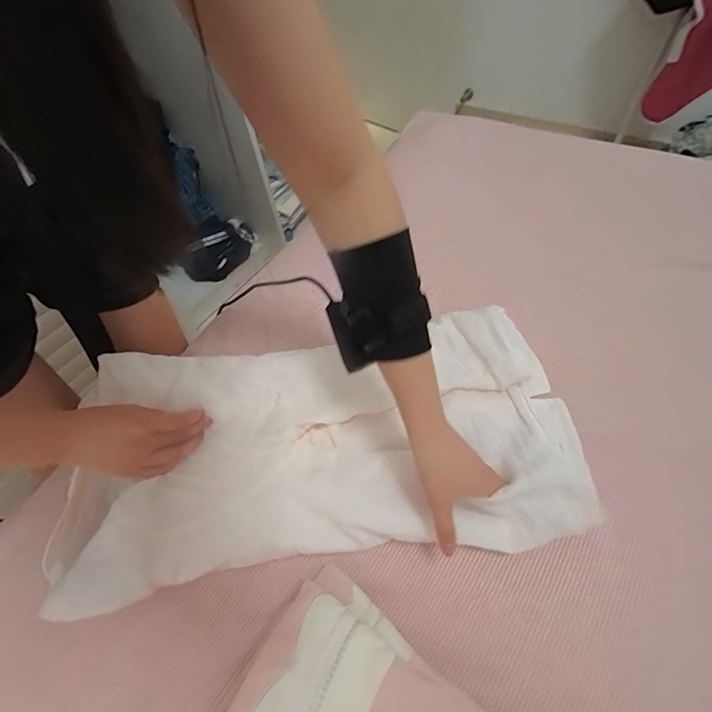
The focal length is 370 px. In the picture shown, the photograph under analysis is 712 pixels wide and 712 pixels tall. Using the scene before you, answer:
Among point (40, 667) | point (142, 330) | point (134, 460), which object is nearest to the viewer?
point (134, 460)

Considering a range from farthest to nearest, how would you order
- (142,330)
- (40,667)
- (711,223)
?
(40,667) → (711,223) → (142,330)

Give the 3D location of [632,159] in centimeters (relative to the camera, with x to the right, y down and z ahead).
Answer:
(56.3, -40.1, 76.3)

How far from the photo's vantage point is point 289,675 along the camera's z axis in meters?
0.290

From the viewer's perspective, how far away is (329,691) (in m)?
0.286

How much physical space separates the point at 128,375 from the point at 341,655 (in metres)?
0.387

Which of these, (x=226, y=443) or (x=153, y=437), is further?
(x=226, y=443)

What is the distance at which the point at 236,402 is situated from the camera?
474mm

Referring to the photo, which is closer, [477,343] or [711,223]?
[477,343]

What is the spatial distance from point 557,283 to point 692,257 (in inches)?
10.49

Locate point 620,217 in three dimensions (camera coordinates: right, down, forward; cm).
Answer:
(51.4, -26.9, 72.7)

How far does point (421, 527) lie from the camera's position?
37.2cm

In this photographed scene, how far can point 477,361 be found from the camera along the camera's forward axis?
1.577 ft

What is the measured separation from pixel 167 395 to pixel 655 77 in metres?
1.626

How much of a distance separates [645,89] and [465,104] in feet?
2.545

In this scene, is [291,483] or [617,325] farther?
[617,325]

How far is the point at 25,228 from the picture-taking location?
360mm

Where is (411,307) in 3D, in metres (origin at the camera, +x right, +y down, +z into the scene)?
(0.047, -0.040, 0.314)

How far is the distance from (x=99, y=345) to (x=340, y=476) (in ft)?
1.127

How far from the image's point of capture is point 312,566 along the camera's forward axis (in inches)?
15.25

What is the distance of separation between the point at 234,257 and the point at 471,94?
1367mm

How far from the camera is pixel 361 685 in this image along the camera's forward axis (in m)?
0.291

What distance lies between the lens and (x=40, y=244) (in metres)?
0.371
